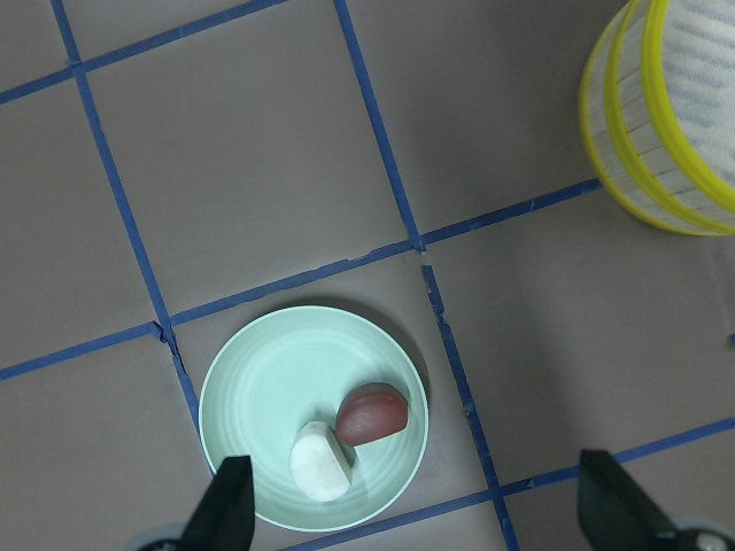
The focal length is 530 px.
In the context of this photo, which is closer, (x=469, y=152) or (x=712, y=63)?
(x=712, y=63)

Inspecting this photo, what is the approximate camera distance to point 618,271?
468 millimetres

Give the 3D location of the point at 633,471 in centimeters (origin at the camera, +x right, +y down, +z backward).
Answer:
(23.6, 17.4, -47.8)

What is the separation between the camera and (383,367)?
18.77 inches

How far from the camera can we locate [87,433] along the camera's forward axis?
0.501 meters

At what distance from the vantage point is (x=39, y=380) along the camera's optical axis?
19.65 inches

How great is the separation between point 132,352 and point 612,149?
0.449 m

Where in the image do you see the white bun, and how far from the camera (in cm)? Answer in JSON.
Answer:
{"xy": [323, 463], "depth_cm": 45.2}

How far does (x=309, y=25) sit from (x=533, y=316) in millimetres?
323

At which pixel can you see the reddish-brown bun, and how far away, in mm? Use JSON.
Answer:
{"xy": [373, 414], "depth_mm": 446}

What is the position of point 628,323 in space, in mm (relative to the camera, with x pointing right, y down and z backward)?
(228, 40, -470)

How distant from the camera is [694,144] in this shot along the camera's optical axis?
0.365m

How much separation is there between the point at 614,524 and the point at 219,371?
396 millimetres

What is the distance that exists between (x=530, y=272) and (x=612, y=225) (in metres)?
0.082

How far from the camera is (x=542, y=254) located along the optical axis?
470 mm

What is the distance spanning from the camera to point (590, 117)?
1.419 feet

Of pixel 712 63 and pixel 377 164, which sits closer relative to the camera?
pixel 712 63

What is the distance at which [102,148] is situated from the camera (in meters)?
0.482
